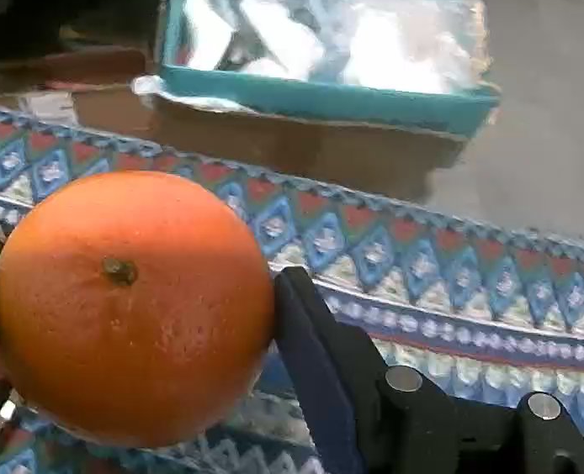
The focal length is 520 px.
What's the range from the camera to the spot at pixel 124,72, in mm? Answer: 691 mm
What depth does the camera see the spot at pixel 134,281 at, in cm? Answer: 9.4 cm
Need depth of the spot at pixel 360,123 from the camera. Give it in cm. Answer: 50.7 cm
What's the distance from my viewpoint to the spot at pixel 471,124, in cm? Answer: 52.7 cm
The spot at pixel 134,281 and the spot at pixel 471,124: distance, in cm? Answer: 50.3 cm
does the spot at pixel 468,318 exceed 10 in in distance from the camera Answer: yes
